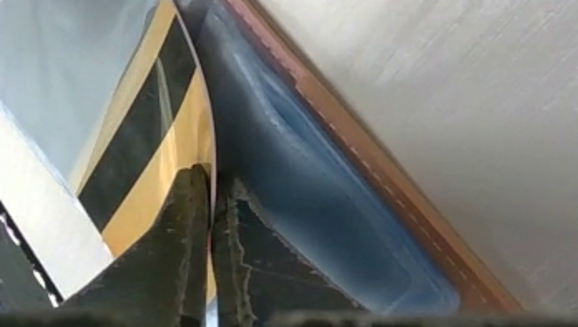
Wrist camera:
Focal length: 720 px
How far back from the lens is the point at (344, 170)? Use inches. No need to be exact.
5in
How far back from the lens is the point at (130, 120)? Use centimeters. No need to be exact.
17cm
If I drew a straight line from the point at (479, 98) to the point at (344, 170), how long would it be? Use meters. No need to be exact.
0.03m
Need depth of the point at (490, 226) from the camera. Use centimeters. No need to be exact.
12cm
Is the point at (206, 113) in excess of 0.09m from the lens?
yes
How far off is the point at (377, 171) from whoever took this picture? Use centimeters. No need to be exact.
13cm
